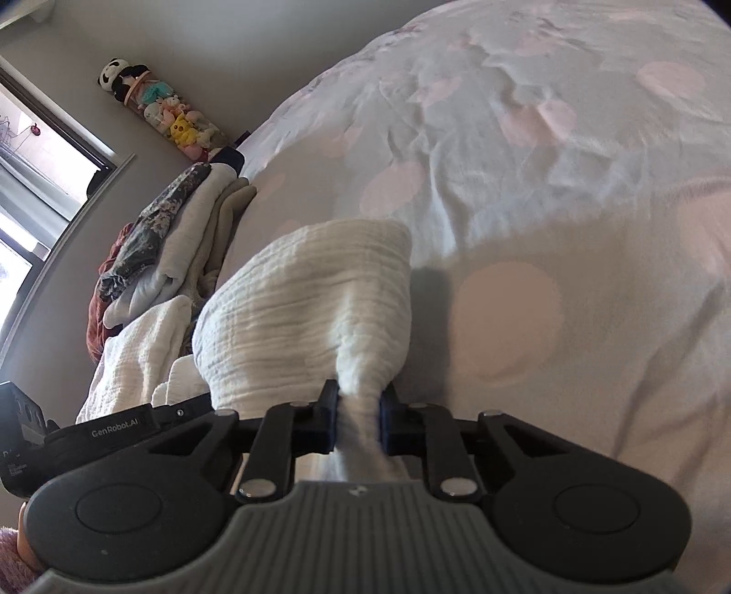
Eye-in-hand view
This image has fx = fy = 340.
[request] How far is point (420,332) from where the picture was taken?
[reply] 20.4 centimetres
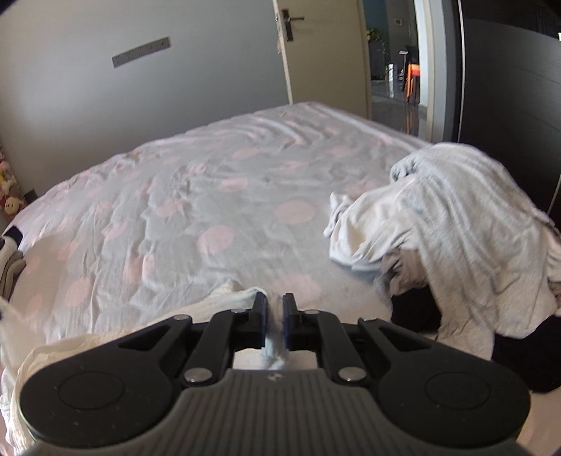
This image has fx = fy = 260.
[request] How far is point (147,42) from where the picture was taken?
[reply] 130.2 centimetres
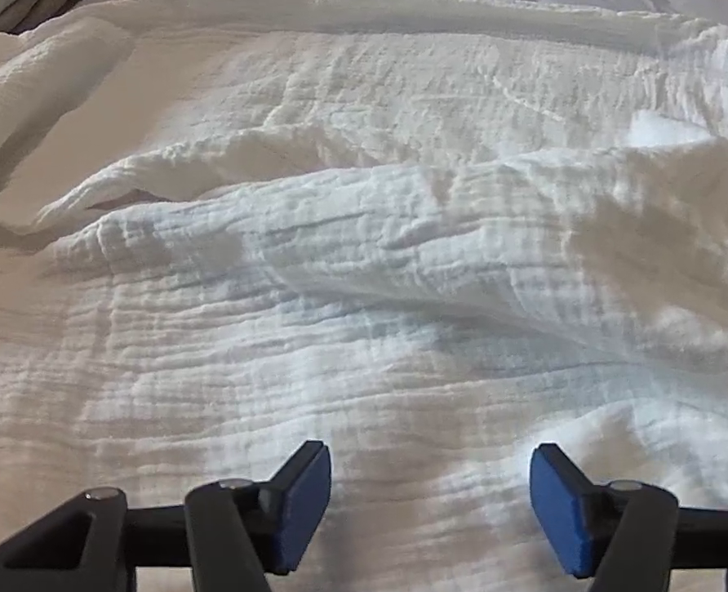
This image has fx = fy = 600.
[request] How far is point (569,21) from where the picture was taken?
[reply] 36.2 centimetres
